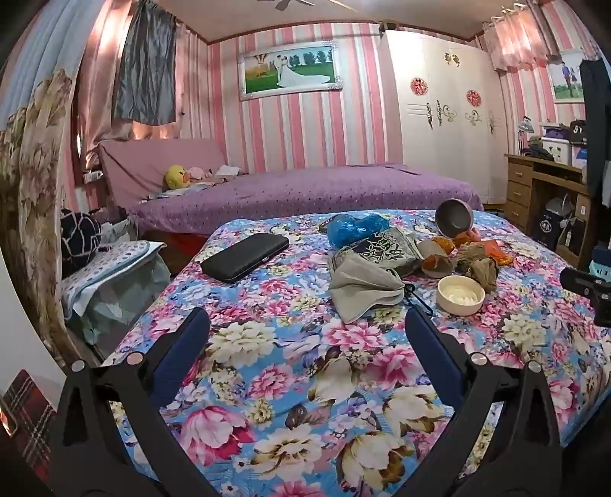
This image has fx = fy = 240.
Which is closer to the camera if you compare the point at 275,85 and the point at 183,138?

The point at 183,138.

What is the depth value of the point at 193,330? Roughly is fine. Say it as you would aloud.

Eight centimetres.

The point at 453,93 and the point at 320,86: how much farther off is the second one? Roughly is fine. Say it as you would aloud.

Sixty-seven centimetres.

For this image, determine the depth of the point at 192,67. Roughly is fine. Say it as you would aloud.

Two hundred ten centimetres.

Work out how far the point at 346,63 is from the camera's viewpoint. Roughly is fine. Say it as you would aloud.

Two hundred thirty-eight centimetres.

